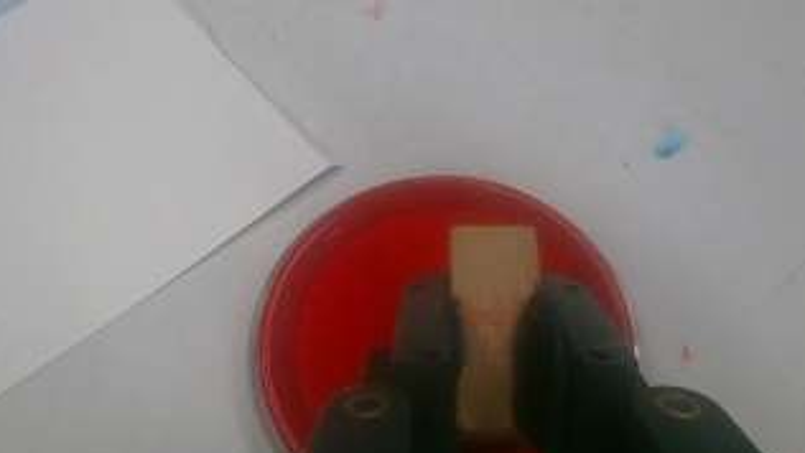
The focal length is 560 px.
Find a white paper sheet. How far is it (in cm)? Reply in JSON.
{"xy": [103, 151], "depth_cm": 14.3}
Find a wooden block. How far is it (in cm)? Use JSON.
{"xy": [492, 250], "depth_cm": 9.7}
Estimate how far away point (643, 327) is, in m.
0.131
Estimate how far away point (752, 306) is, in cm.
13.4
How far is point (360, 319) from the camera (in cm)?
11.6
